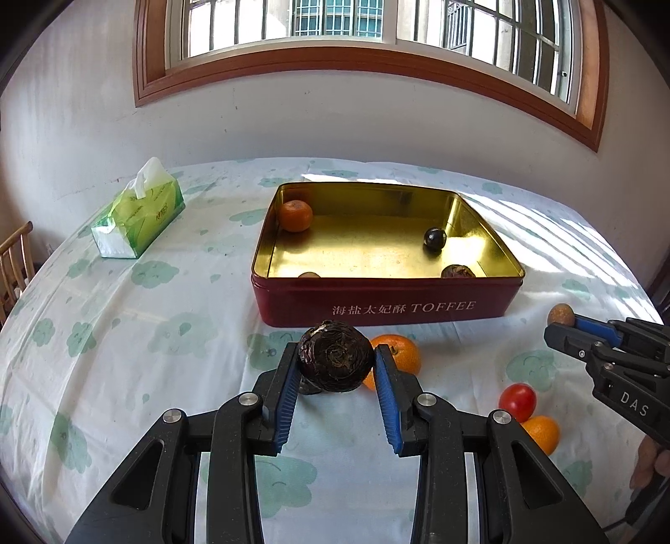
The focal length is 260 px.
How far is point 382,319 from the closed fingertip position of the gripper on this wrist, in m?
0.08

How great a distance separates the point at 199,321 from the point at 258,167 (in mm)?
394

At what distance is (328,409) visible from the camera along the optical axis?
155 mm

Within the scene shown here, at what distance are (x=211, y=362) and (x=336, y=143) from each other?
61.7 cm

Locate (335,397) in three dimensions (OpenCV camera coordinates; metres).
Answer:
(-0.001, 0.077, 0.161)

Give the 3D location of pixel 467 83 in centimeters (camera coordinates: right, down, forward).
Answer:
(33.1, -50.9, 44.4)

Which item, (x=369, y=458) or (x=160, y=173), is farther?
(x=160, y=173)

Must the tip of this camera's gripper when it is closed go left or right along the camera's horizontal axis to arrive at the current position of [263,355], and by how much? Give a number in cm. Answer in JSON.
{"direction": "left", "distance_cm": 5.4}

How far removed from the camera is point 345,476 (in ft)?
0.40

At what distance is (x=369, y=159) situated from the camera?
2.066 ft

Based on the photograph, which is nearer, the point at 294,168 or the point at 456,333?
the point at 456,333

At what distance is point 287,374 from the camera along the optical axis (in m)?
0.09

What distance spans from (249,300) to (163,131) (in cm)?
74.8

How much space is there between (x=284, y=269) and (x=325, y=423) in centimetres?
15.4

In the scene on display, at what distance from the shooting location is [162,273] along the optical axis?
0.24 metres

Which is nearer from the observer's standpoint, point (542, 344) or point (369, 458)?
point (369, 458)

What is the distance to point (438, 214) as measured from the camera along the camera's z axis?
0.33 metres

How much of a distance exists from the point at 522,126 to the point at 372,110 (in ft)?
1.47

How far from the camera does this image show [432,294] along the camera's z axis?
0.19m

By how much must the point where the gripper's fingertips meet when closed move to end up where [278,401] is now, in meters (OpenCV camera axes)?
(-0.019, 0.004, -0.053)

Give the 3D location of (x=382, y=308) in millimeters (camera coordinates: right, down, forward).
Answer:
(35, 19, 193)

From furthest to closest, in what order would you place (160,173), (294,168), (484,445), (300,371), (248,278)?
(294,168), (160,173), (248,278), (300,371), (484,445)

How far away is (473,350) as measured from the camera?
0.621ft

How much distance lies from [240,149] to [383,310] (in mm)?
659

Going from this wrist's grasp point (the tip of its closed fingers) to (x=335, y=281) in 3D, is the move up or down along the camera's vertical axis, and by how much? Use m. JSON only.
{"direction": "up", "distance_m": 0.036}

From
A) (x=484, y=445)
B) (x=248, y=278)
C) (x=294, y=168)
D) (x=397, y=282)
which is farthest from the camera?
(x=294, y=168)

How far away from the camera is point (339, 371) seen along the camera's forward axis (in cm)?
10.5
